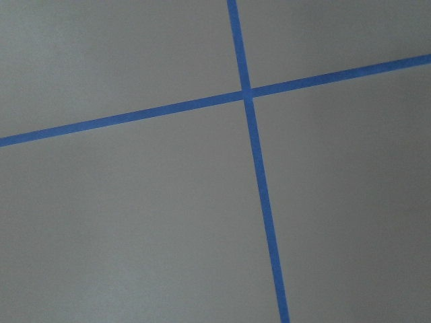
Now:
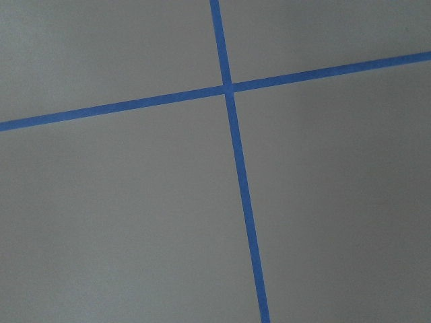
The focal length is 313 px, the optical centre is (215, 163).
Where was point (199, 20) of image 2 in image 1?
[216, 25]
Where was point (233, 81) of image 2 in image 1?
[252, 86]
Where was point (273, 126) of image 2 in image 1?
[293, 131]
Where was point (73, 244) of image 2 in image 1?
[96, 252]
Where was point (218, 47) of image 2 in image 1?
[236, 52]
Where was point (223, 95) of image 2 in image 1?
[242, 101]
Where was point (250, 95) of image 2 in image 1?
[269, 100]
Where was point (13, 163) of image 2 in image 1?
[37, 172]
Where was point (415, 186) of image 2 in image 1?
out of view
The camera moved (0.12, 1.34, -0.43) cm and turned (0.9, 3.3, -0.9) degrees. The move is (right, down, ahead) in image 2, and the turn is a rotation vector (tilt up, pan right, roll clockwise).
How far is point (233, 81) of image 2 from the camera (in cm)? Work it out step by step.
Match in image 1: (252, 86)
Lens distortion: small
Corrected for the turn = (252, 86) rotated by (-0.9, -3.3, 0.9) degrees = (235, 92)
Shift in y = 92 - 81 = 11 px
Pixels from centre = 92 - 163 = -71 px
Depth = (focal length · move down - pixels from centre · move ahead) / shift = (313 · 1.34 - (-71) · (-0.43)) / 11 = (419.42 - 30.53) / 11 = 388.89 / 11 = 35.4 cm
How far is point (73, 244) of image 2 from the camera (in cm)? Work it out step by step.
Match in image 1: (96, 252)
Lens distortion: small
Corrected for the turn = (96, 252) rotated by (-0.9, -3.3, 0.9) degrees = (73, 257)
Shift in y = 257 - 244 = 13 px
Pixels from centre = 257 - 163 = 94 px
Depth = (focal length · move down - pixels from centre · move ahead) / shift = (313 · 1.34 - 94 · (-0.43)) / 13 = (419.42 - (-40.42)) / 13 = 459.84 / 13 = 35.4 cm
